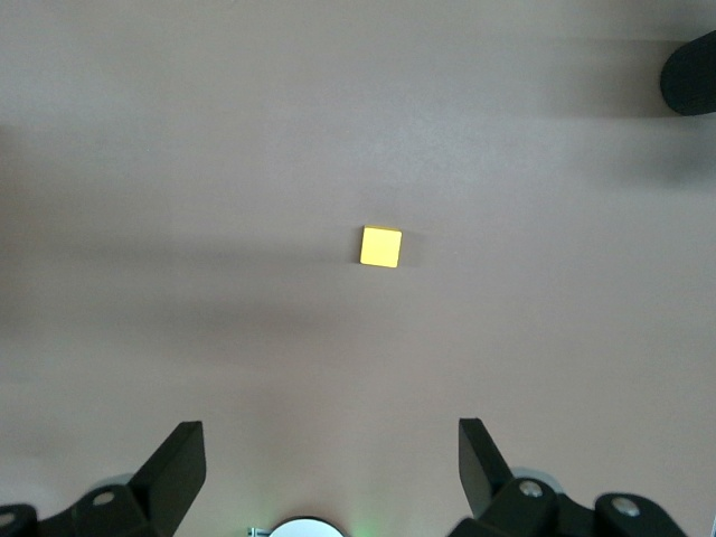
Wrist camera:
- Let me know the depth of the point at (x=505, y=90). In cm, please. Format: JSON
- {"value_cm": 58.5}
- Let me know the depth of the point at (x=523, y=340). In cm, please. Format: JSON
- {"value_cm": 65.2}
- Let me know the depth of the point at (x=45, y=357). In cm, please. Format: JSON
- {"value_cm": 66.4}
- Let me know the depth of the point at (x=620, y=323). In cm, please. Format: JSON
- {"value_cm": 64.5}
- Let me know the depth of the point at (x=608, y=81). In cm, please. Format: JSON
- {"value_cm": 58.1}
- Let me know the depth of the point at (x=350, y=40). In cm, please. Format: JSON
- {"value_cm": 57.5}
